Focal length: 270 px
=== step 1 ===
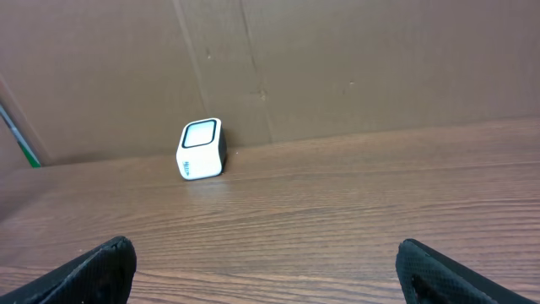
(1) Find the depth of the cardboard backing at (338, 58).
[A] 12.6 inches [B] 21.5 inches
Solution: [B] 21.5 inches
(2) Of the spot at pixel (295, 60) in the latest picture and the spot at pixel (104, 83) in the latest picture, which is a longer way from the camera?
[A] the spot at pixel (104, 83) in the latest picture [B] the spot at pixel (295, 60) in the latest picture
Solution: [A] the spot at pixel (104, 83) in the latest picture
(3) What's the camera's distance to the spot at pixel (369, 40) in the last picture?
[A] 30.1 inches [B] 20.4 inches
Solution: [B] 20.4 inches
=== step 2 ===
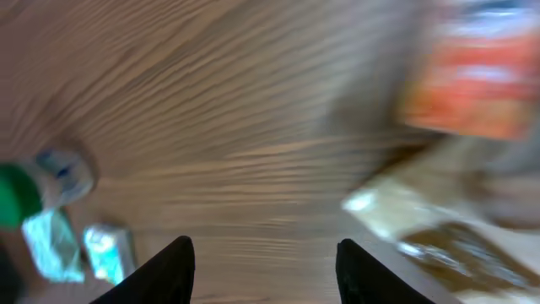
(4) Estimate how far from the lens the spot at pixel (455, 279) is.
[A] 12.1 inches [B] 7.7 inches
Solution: [B] 7.7 inches
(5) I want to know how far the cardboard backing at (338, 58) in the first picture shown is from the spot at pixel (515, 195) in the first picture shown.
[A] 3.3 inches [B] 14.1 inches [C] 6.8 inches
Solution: [B] 14.1 inches
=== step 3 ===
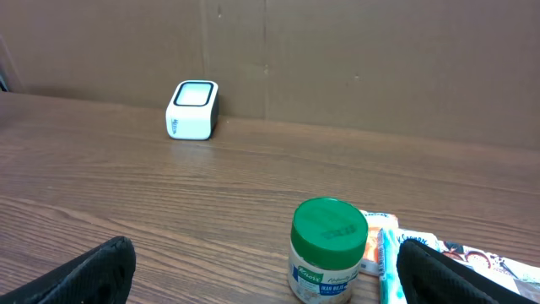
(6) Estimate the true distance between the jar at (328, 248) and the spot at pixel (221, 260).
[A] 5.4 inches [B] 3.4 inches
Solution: [A] 5.4 inches
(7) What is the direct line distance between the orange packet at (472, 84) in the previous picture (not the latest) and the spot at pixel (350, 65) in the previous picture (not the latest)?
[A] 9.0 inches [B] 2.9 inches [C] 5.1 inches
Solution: [B] 2.9 inches
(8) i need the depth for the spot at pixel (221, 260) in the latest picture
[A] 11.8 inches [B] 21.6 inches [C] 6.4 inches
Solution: [A] 11.8 inches
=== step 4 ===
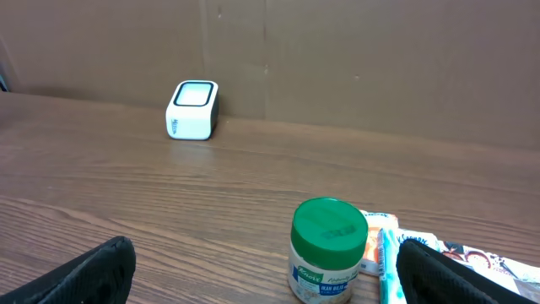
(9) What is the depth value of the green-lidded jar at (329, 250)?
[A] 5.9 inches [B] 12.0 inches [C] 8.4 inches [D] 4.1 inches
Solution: [C] 8.4 inches
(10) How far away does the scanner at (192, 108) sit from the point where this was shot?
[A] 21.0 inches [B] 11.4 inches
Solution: [A] 21.0 inches
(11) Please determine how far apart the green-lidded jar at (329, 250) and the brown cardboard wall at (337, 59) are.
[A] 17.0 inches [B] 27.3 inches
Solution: [A] 17.0 inches
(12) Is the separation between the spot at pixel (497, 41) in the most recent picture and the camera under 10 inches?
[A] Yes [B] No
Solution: [B] No
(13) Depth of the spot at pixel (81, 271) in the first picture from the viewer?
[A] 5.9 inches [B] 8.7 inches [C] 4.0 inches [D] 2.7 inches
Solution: [D] 2.7 inches
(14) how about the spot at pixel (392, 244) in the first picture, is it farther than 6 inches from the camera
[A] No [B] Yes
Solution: [B] Yes
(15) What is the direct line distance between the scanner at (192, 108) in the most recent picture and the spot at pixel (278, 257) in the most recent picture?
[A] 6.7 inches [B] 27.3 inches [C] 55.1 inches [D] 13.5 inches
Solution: [D] 13.5 inches
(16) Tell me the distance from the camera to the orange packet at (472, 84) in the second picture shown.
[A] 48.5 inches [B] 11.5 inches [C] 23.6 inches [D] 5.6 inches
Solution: [D] 5.6 inches
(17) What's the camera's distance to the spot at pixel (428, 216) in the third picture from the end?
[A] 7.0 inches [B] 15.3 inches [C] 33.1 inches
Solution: [A] 7.0 inches
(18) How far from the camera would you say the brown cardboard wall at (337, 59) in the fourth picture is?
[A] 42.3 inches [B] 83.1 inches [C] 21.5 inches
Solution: [C] 21.5 inches
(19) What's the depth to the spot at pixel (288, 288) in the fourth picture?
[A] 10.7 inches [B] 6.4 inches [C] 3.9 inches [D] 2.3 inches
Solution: [A] 10.7 inches
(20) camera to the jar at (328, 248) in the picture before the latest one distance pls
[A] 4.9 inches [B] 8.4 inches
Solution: [B] 8.4 inches
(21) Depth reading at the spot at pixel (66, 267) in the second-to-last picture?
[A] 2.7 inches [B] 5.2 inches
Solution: [A] 2.7 inches
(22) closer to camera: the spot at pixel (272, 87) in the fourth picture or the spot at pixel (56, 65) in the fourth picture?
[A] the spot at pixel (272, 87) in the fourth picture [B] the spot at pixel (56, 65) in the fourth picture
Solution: [A] the spot at pixel (272, 87) in the fourth picture
